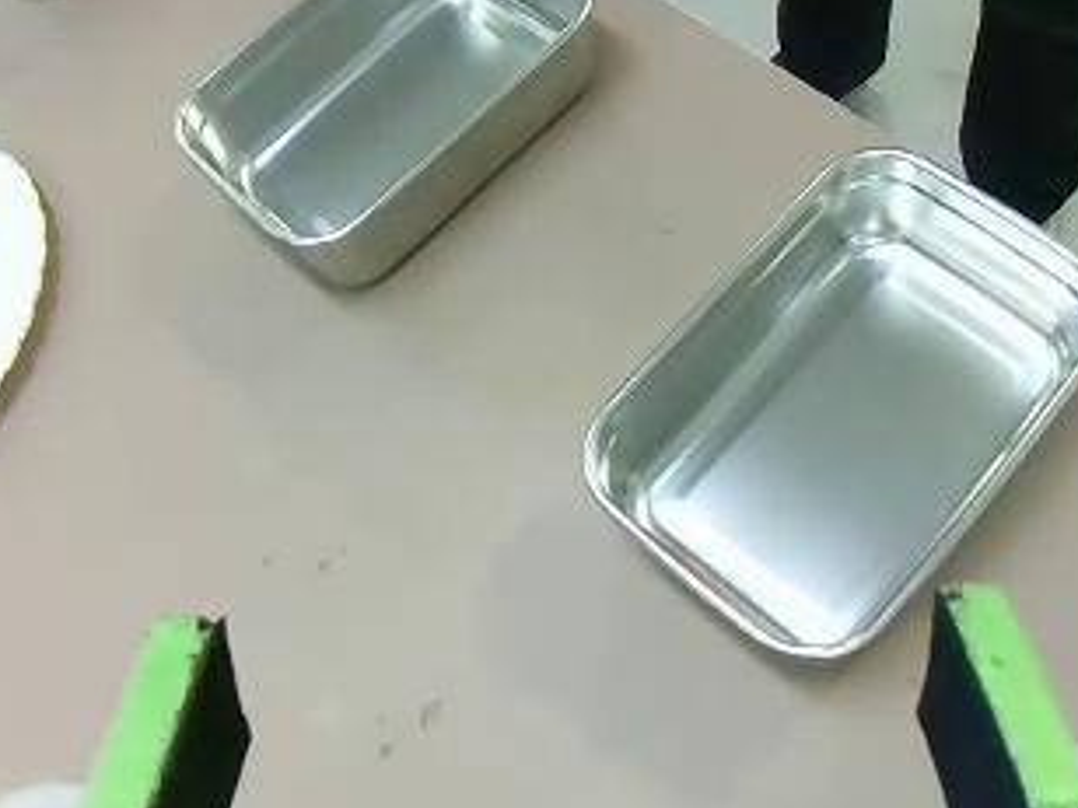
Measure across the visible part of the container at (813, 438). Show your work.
Real size ≈ 13.1 cm
Opposite edges: (722, 282), (981, 506)
Size in pixels = √((981 - 722)² + (506 - 282)²) = 342 px
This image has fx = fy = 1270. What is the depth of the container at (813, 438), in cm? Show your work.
Depth = focal length · real size / size in pixels = 1270 · 13.1 / 342 = 48.6 cm
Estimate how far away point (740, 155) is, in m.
0.561
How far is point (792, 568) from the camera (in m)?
0.466
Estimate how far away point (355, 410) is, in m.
0.541
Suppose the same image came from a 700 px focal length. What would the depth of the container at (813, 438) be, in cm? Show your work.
Depth = focal length · real size / size in pixels = 700 · 13.1 / 342 = 26.8 cm
